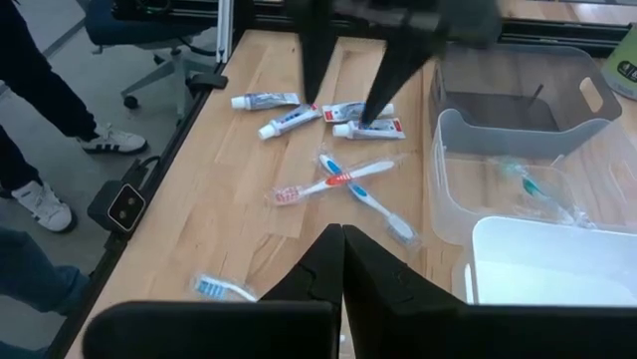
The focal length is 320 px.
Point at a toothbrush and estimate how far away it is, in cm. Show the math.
Location: (291, 194)
Edges: (273, 199), (393, 166)
Span in the image = sqrt((393 - 273)^2 + (199 - 166)^2) = 124 px
True span ≈ 15.5 cm
Depth = focal length * true span / span in the image = 320 * 15.5 / 124 = 40.0 cm
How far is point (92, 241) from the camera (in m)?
1.210
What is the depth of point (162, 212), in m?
0.381
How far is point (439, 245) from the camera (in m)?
0.347
